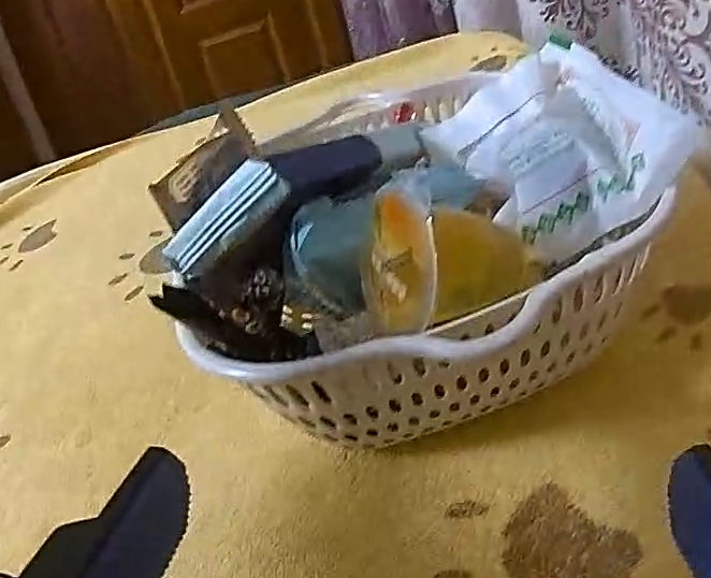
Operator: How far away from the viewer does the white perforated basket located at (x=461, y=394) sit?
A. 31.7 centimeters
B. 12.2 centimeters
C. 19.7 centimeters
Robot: C
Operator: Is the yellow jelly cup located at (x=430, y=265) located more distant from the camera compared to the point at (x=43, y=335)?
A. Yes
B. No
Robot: B
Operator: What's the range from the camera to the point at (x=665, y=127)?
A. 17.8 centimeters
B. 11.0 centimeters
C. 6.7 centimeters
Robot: A
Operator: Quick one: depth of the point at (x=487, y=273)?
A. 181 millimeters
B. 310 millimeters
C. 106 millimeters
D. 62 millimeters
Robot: A
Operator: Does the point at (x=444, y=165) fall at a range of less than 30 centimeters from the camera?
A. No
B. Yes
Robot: B
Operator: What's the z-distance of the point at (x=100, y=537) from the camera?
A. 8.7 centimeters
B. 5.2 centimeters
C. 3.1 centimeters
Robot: A
